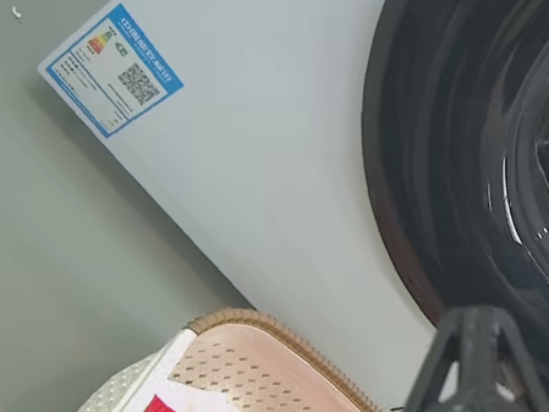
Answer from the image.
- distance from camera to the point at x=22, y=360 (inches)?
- The camera is 20.0 inches from the point at x=22, y=360.
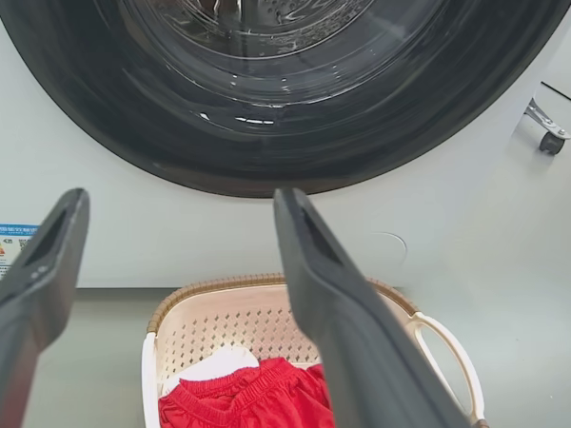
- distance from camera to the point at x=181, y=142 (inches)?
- The camera is 17.3 inches from the point at x=181, y=142.
